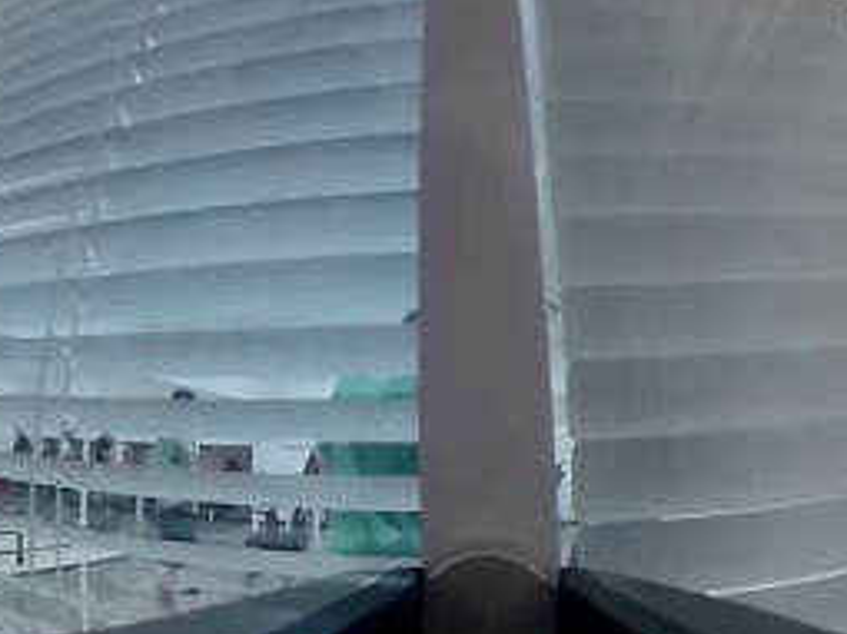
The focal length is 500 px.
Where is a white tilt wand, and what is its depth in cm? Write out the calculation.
Location: (476, 147)
Endpoints: (420, 414), (553, 411)
Apparent size = sqrt((553 - 420)**2 + (414 - 411)**2) = 133 px
Physical size ~ 2.7 cm
Depth = focal length * physical size / apparent size = 500 * 2.7 / 133 = 10.2 cm
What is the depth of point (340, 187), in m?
0.17
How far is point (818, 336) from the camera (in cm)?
14.9
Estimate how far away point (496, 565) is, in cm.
9.7
